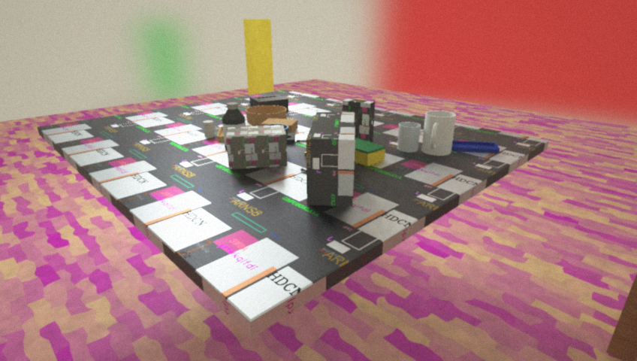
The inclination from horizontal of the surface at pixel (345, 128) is 0°.
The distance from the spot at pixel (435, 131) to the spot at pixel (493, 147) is 9 inches.
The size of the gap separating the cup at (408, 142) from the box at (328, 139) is 7 inches.
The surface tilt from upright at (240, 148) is 0°.
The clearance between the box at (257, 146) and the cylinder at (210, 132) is 8 inches.
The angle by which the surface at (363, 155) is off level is 88°.
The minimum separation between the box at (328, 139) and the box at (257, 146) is 3 inches.
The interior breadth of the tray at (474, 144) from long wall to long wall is 2 inches.
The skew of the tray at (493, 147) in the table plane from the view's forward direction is 80°.
